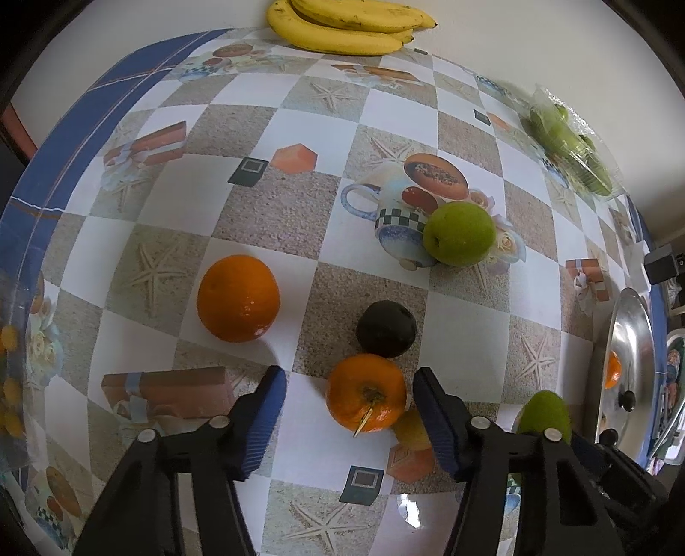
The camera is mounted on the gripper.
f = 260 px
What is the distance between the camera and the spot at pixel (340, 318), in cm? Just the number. 13.7
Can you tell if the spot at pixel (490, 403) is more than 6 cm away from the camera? yes
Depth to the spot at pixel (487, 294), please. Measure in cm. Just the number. 15.6
